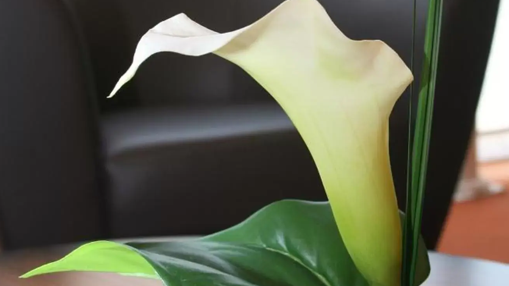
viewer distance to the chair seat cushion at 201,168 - 178.0 cm
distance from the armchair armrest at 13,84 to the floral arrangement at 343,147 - 112.6 cm
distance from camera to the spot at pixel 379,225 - 65.1 cm
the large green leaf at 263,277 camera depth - 67.2 cm
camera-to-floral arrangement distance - 63.8 cm
